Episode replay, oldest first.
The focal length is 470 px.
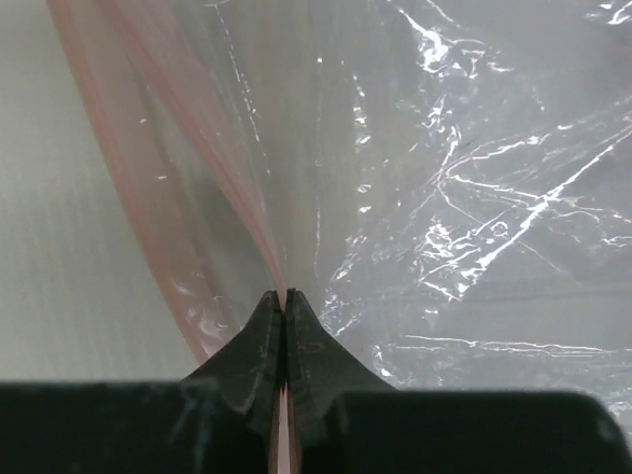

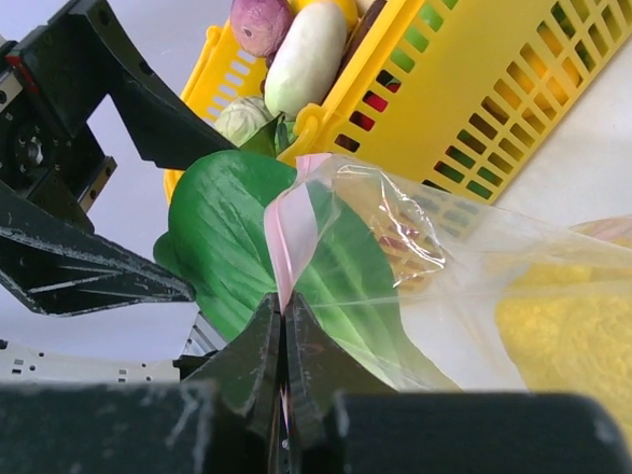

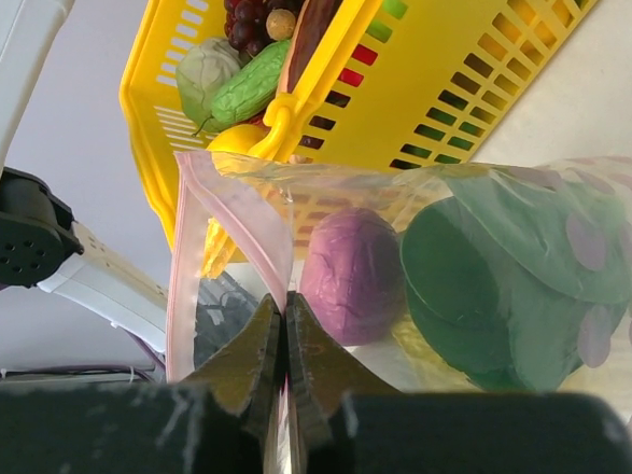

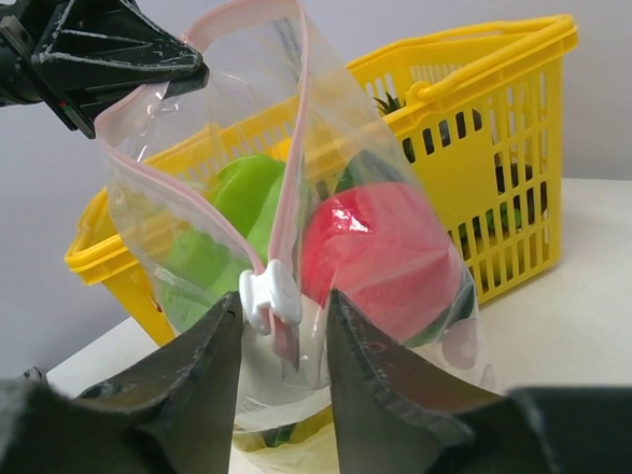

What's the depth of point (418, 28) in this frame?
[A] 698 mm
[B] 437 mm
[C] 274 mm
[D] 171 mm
[A] 698 mm

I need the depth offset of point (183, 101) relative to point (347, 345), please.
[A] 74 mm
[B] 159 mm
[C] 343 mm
[B] 159 mm

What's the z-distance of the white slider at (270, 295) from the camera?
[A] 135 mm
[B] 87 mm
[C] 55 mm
[A] 135 mm

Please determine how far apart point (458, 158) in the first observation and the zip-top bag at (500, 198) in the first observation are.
22 mm

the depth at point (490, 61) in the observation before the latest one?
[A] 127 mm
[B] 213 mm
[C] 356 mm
[C] 356 mm

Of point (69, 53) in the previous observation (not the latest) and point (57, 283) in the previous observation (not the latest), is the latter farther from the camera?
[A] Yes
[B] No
[B] No

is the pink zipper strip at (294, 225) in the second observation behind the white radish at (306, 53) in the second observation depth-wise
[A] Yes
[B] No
[B] No

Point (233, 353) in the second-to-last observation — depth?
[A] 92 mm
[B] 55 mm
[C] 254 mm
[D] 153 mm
[A] 92 mm

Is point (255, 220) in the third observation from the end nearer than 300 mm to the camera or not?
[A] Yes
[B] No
[A] Yes

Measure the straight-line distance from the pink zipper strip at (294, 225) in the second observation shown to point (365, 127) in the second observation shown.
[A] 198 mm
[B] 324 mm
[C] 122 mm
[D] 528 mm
[A] 198 mm

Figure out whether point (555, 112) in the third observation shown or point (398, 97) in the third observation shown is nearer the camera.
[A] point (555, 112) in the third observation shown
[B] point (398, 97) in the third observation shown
[B] point (398, 97) in the third observation shown

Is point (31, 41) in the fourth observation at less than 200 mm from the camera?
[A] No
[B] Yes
[A] No

